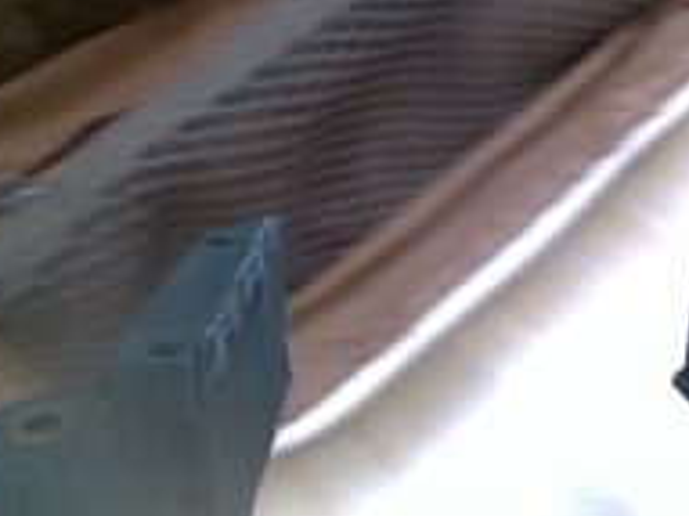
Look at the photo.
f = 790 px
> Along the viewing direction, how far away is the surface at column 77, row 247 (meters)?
0.135 meters.
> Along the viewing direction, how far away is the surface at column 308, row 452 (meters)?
0.151 meters.
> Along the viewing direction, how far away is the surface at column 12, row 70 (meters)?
0.204 meters.
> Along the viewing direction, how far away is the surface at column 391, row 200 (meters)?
0.164 meters.
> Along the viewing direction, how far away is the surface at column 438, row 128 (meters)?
0.166 meters.
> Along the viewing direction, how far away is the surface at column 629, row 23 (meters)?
0.185 meters.
